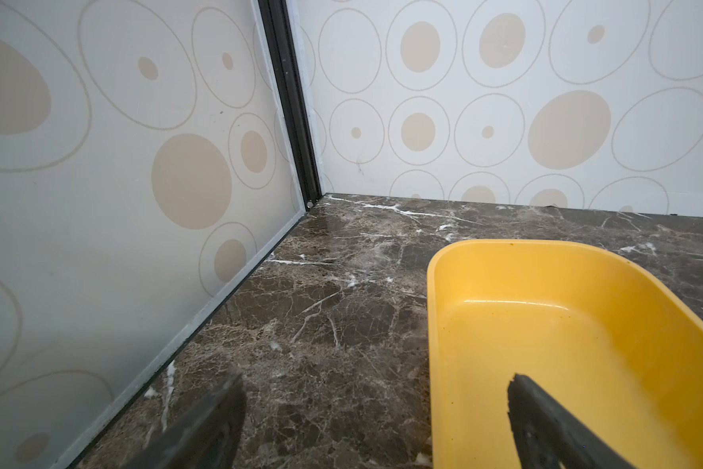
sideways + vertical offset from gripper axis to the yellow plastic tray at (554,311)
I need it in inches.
6.4 in right, 3.1 in down
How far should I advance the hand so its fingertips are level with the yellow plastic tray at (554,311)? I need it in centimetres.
~12.6 cm
